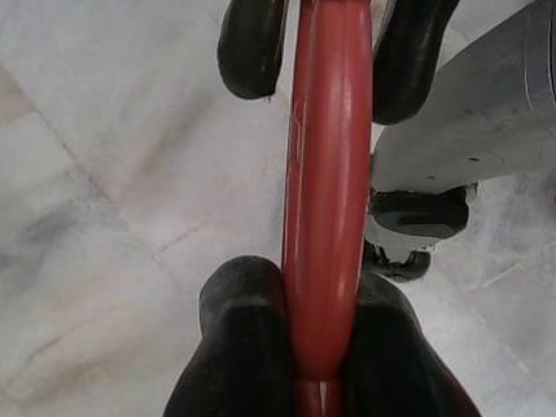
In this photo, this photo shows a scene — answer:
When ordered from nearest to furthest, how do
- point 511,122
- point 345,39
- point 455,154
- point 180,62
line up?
point 345,39, point 511,122, point 455,154, point 180,62

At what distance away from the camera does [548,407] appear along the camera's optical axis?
79.5 centimetres

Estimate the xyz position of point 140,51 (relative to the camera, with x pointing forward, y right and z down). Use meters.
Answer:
(0.869, -0.226, -0.258)

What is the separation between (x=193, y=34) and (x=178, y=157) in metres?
0.220

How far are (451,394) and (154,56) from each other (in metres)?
0.880

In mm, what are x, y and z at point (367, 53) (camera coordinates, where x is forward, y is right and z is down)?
(72, 12, -20)

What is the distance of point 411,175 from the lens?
1.276 feet

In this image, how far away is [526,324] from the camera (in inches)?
32.65

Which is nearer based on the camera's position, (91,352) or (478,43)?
(478,43)

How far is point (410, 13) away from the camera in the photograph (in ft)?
0.352

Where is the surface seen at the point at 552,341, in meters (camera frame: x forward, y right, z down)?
(0.827, 0.425, 0.207)

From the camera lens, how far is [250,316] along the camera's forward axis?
68 mm

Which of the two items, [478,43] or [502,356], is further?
[502,356]

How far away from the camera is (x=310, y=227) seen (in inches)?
2.79

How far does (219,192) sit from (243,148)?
8.2cm

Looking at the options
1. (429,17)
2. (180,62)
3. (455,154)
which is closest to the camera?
(429,17)

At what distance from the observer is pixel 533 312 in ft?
2.744

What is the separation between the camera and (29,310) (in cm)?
74.4

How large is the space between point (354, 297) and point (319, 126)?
0.92 inches

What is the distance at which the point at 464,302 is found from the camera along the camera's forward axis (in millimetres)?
823

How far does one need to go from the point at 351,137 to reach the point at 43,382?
778 millimetres

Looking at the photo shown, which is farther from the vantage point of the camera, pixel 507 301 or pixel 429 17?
pixel 507 301

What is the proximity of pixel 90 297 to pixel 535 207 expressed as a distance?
72.1cm
